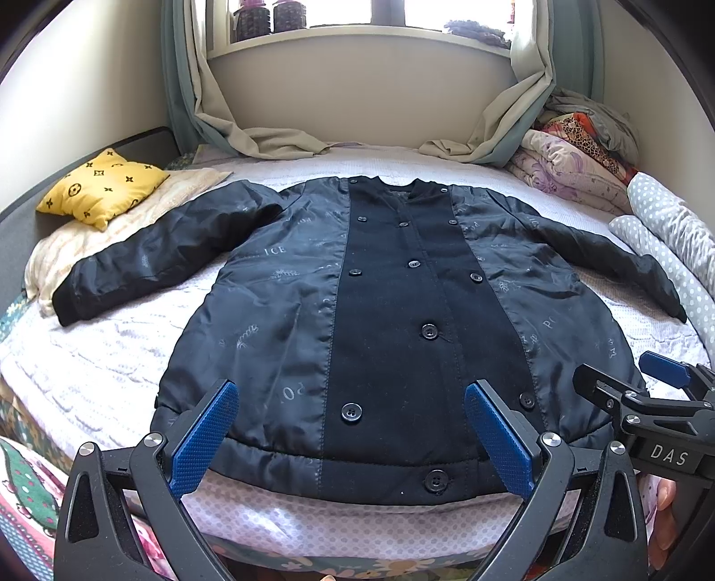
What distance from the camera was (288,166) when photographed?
2.506 ft

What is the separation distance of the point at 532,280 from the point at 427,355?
18.5 centimetres

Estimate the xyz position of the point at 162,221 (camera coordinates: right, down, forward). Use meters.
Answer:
(-0.300, -0.134, 0.358)

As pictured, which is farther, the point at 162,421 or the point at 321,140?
the point at 321,140

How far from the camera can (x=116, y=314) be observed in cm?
27.8

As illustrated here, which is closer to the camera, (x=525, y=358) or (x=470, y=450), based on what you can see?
(x=470, y=450)

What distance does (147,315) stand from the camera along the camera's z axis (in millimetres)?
276

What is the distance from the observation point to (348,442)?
0.541ft

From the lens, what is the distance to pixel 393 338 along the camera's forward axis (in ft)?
0.745

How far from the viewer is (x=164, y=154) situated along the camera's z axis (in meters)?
0.865

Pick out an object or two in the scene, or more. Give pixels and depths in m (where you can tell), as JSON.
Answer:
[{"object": "jacket", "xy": [384, 313], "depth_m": 0.250}, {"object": "bed", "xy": [111, 339]}, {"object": "window", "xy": [357, 17]}]

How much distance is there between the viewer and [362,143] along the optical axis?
3.225ft

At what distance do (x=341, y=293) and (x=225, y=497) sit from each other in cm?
21.0

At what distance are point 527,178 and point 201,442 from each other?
1030mm

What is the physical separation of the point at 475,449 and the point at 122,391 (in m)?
0.311

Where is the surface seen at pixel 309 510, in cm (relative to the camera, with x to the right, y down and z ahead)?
(-2.6, 13.8, 14.5)

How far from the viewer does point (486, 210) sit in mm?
425
